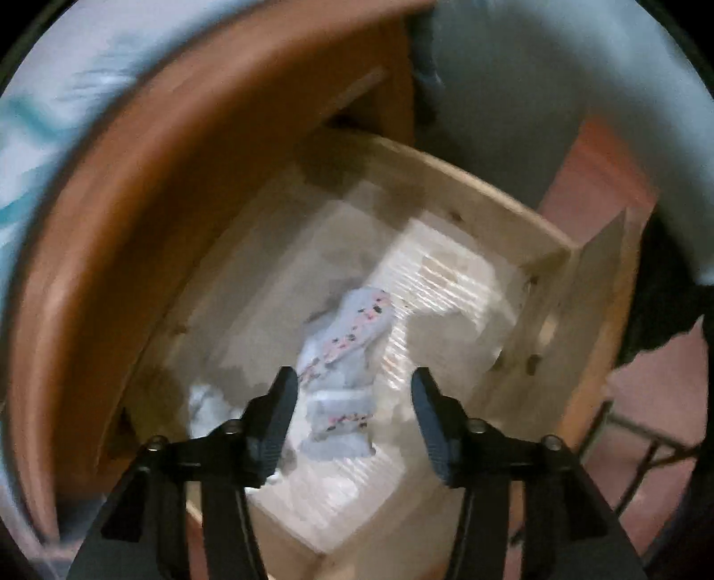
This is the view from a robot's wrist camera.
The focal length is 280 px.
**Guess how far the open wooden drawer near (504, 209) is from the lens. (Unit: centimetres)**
Looks like 18.8 cm.

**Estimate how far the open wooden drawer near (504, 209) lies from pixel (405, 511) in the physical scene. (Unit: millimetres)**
Close to 253 mm.

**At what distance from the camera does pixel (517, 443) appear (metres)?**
I'd estimate 0.067 m.

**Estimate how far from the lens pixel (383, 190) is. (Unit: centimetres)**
Close to 26.7 cm.

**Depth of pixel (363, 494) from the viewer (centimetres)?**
Around 19.8 cm.

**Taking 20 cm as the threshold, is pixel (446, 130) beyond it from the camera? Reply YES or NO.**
YES

